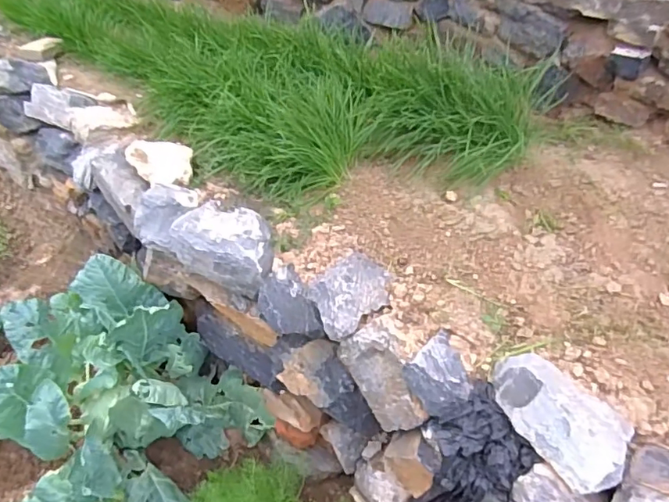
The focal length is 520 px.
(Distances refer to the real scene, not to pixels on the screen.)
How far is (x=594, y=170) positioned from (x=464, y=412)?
0.788 metres

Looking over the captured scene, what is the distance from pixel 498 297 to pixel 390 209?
1.173 feet

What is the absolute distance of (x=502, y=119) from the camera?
4.192 ft

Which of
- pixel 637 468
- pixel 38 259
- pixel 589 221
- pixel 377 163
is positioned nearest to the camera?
pixel 637 468

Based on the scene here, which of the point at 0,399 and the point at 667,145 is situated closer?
the point at 0,399

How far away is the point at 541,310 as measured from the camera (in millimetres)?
1032

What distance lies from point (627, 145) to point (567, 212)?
0.268m

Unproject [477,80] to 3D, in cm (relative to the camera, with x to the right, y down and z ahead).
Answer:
(34.3, -41.1, 127.2)

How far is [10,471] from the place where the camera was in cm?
140.0

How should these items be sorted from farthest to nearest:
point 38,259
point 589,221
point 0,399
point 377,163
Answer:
1. point 38,259
2. point 377,163
3. point 589,221
4. point 0,399

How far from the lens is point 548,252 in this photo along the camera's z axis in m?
1.161

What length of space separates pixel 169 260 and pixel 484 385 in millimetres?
829

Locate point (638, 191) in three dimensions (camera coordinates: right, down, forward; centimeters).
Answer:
(71.3, -13.9, 125.9)

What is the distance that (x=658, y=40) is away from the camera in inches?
49.24

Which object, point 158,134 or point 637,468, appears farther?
point 158,134

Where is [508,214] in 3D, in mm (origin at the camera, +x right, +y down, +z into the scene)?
(407, -85, 1242)

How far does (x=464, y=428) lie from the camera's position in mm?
854

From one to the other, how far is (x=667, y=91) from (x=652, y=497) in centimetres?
100.1

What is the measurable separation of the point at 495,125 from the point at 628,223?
369 mm

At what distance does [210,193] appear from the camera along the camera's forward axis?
127.6cm

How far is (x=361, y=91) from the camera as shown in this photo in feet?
4.457

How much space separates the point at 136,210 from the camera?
128.5 centimetres

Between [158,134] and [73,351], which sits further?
[158,134]
